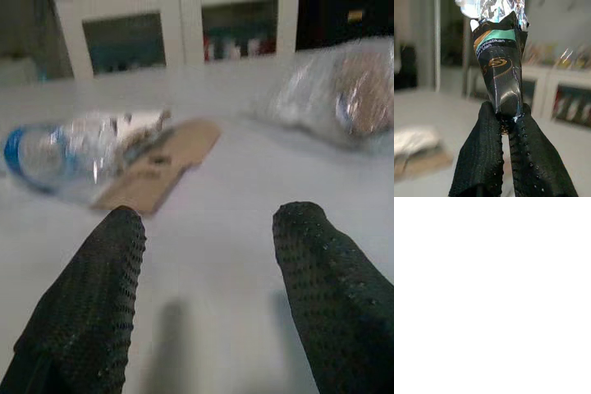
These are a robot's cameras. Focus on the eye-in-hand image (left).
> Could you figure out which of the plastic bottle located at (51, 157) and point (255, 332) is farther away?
plastic bottle located at (51, 157)
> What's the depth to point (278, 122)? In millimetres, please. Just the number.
330
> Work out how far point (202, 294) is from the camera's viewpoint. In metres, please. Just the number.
0.153
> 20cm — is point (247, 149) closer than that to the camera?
no
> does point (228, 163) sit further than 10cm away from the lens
yes
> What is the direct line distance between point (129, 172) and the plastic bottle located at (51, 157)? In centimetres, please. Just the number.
6.0
